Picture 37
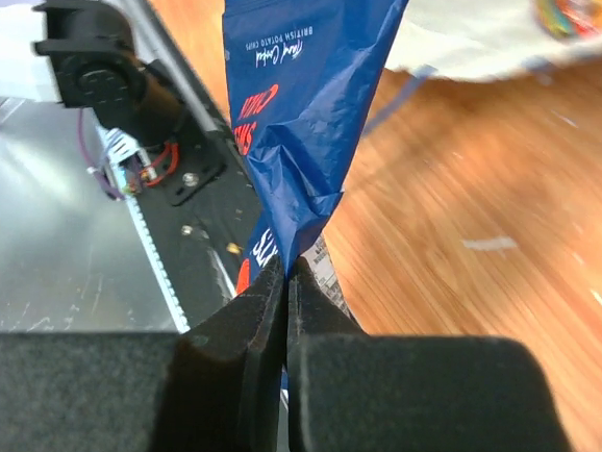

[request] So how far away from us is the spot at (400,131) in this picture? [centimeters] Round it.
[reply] 34
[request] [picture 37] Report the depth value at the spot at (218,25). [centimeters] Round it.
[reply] 47
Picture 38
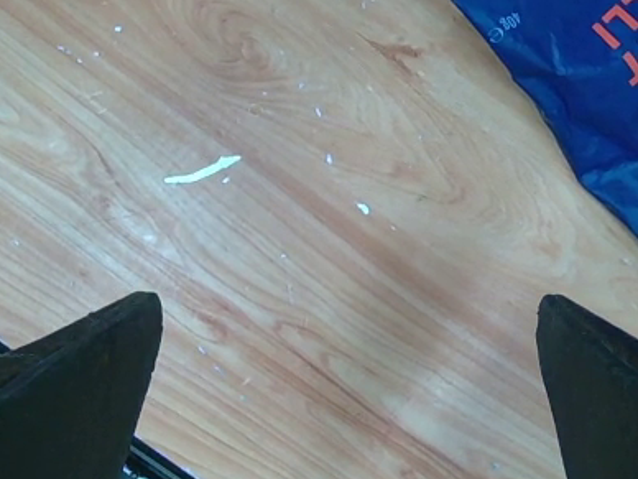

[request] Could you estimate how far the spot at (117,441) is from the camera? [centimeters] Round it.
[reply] 13
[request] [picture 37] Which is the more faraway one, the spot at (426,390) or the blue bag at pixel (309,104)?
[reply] blue bag at pixel (309,104)
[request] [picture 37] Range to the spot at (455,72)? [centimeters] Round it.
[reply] 26
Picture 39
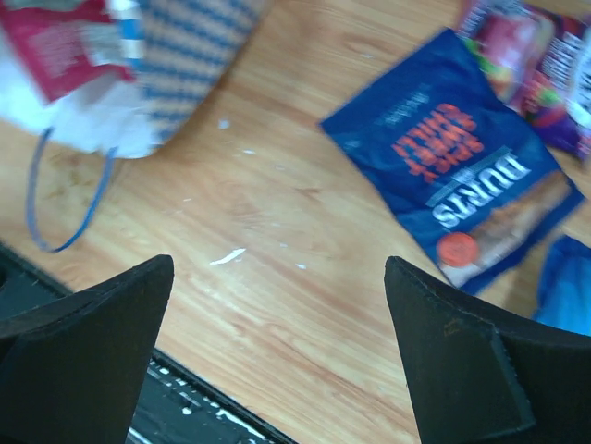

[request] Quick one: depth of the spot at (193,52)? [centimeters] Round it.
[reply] 28
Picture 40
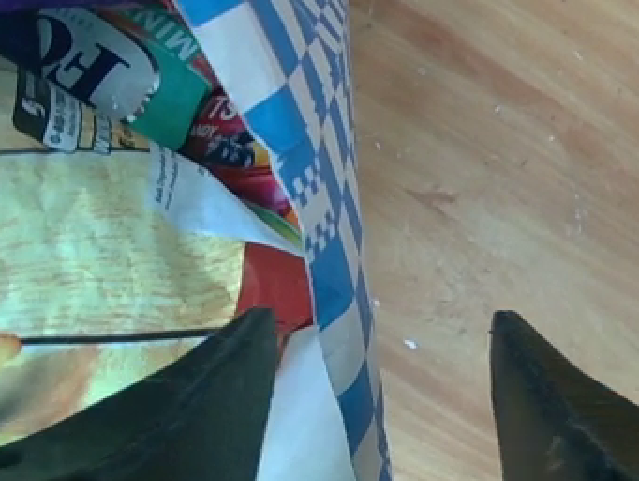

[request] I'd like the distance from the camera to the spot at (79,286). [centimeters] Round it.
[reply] 18
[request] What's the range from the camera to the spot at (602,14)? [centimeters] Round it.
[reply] 33
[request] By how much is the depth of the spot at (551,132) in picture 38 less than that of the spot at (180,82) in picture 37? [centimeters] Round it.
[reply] 21
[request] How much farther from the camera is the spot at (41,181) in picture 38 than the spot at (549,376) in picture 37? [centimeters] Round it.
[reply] 4
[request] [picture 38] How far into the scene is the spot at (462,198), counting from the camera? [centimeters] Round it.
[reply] 28
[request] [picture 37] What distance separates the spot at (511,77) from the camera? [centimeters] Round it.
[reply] 31
